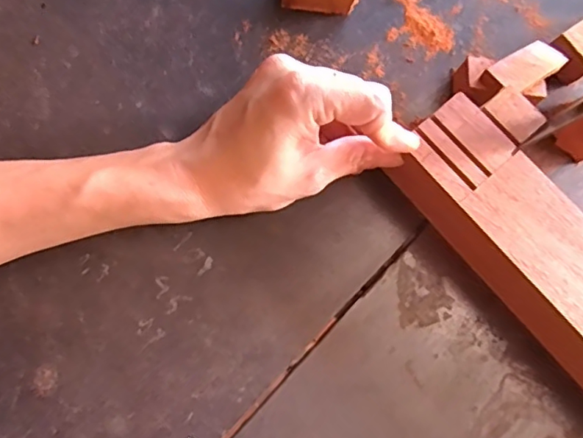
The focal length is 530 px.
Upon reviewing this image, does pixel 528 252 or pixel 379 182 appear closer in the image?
pixel 528 252

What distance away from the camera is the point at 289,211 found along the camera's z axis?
0.347 metres

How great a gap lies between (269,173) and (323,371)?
0.129 metres

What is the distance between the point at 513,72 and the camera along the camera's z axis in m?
0.345

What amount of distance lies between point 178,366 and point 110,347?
0.140 feet

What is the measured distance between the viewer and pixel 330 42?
367 millimetres

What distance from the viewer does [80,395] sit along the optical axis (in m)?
0.311

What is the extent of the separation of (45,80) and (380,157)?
0.225m

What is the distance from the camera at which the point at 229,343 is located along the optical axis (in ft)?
1.080

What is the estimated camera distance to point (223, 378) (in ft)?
1.067

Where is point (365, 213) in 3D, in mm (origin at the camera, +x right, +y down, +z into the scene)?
(47, -5, 356)

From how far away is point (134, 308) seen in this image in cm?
32.3

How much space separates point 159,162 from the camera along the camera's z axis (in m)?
0.291

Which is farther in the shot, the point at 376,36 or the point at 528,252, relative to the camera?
the point at 376,36

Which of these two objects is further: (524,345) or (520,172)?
(524,345)

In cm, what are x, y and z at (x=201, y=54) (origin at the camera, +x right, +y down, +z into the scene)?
(-6.2, -11.4, 35.5)

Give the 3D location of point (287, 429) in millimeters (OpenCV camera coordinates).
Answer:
(-4, 122, 327)

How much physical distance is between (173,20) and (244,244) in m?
0.164

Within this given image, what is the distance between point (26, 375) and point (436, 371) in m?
0.244

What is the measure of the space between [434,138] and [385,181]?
58 mm

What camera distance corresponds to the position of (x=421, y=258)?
13.87 inches
